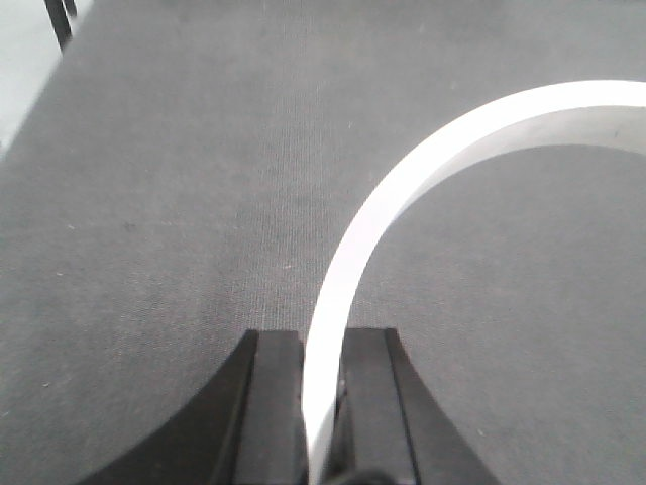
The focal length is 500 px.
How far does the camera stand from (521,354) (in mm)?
355

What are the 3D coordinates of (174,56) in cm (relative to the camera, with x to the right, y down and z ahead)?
(-15.7, -18.7, 57.3)

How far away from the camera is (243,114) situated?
512 millimetres

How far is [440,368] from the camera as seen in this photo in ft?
1.127

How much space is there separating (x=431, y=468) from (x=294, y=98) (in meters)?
0.495

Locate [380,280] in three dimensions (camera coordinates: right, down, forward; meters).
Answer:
(0.054, 0.048, 0.387)

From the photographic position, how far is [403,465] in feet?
0.237

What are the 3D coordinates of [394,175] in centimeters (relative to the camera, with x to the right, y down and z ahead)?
(2.0, -1.1, 11.9)

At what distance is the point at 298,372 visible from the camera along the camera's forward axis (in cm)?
9.6

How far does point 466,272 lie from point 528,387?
96mm

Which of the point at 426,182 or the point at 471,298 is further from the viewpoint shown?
the point at 471,298

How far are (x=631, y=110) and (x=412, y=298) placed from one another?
272 mm

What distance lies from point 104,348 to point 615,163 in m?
0.496

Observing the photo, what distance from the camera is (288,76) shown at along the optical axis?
0.562 metres

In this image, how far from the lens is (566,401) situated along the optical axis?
335mm

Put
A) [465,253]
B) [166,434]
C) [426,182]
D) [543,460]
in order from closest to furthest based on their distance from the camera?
[166,434] → [426,182] → [543,460] → [465,253]

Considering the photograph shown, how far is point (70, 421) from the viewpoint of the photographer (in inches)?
11.90

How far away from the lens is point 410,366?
95mm

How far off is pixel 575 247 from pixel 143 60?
48.1 centimetres

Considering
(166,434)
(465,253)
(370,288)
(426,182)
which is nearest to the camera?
(166,434)

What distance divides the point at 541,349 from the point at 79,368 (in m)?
0.319

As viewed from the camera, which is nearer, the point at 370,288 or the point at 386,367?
the point at 386,367

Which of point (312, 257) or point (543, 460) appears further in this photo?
point (312, 257)
